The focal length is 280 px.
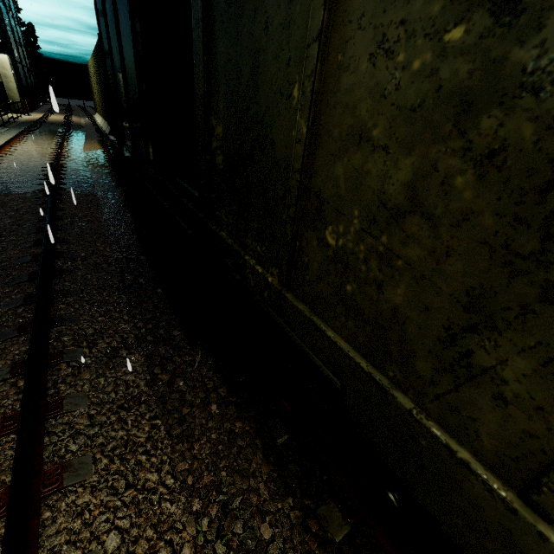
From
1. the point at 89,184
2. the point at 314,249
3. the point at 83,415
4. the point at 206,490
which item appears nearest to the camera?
the point at 314,249

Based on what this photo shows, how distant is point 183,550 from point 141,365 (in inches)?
73.1

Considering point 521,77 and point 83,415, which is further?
point 83,415

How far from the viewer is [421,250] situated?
0.97 m

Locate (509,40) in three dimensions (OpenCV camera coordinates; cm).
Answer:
(57, -59, 68)

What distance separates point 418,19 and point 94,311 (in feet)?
14.8

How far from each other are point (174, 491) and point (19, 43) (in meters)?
67.8

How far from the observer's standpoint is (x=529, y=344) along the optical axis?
2.52 feet

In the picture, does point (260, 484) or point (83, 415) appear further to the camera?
point (83, 415)

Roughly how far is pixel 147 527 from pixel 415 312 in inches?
96.3

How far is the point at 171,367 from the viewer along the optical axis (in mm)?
3262

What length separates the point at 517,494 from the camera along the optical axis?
0.84 meters

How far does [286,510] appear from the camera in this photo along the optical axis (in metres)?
2.14

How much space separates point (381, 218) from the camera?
109cm

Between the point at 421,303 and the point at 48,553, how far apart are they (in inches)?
109

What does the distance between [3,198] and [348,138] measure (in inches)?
388

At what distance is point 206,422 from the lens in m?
2.71

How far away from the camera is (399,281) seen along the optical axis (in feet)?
3.52

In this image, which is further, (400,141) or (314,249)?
(314,249)

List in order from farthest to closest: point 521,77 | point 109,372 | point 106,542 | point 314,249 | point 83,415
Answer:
point 109,372
point 83,415
point 106,542
point 314,249
point 521,77

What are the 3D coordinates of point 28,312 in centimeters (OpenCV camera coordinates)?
(-333, 48, 371)

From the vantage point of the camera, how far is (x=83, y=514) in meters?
2.00

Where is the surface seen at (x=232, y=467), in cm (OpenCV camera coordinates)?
(-39, 165, 240)
